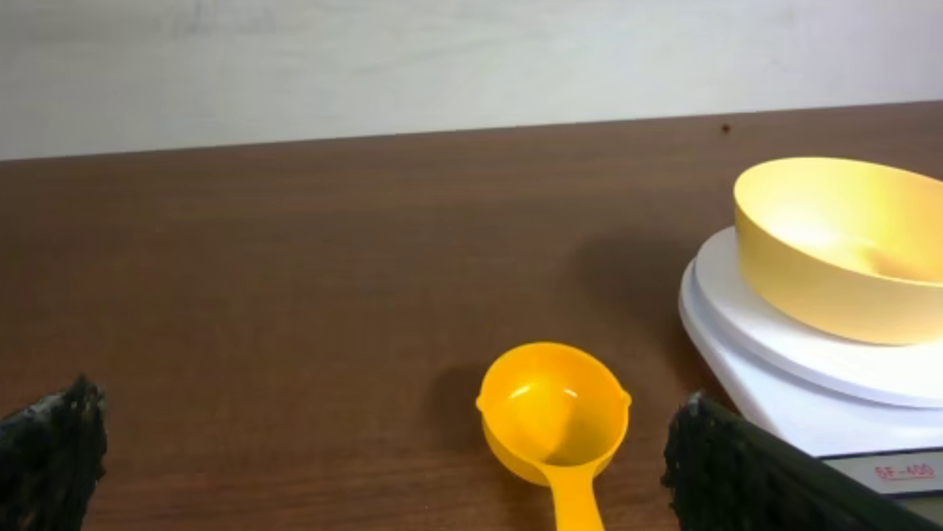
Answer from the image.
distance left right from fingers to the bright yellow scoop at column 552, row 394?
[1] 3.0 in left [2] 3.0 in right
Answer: [2]
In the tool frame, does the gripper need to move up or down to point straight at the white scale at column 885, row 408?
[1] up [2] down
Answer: [2]
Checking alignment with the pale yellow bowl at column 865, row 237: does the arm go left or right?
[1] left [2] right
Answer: [2]
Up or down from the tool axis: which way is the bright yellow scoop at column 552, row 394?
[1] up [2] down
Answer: [2]
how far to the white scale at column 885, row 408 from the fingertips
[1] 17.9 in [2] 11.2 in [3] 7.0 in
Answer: [2]
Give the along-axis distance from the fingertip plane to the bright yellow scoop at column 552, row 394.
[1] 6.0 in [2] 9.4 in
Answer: [1]
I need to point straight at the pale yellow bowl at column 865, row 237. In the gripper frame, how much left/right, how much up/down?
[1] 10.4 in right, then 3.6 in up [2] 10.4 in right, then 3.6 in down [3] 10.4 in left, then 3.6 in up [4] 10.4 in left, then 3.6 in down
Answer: [2]
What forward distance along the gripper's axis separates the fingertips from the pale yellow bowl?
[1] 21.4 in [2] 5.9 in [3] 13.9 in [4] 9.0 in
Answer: [4]
